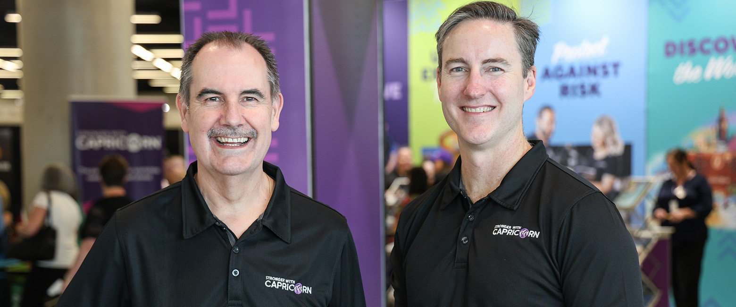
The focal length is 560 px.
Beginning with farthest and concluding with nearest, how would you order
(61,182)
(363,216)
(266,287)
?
(61,182) → (363,216) → (266,287)

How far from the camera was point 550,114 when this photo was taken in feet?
20.6

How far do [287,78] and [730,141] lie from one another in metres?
4.90

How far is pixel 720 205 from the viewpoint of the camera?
18.7ft

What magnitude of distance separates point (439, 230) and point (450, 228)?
4 cm

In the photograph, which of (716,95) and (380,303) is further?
(716,95)

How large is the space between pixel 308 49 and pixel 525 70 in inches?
60.9

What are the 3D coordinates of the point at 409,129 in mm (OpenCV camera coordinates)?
(519, -306, 7066)

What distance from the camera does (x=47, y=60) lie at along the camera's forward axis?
654cm

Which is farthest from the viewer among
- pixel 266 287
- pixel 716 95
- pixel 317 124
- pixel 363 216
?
pixel 716 95

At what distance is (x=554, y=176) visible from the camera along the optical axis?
149 centimetres

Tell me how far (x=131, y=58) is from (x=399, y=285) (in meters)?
6.65

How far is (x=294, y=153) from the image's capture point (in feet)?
9.53

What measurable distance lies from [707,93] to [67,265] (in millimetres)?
6202

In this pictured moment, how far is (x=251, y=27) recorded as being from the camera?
288cm

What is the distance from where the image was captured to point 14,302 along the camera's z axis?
501cm

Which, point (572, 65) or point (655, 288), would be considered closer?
point (655, 288)

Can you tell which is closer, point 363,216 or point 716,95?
point 363,216

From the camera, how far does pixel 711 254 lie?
18.8 ft

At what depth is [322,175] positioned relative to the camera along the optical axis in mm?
3020

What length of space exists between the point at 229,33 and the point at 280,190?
1.63ft

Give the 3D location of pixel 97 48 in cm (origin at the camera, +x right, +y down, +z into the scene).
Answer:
(-328, -127, 680)

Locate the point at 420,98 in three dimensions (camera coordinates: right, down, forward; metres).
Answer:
(0.66, -0.68, 7.02)
